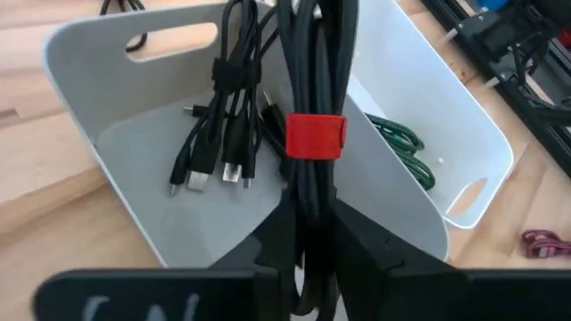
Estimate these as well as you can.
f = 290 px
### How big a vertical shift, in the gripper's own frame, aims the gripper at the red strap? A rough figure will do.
Up by 3 cm.

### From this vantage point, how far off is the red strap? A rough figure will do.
8 cm.

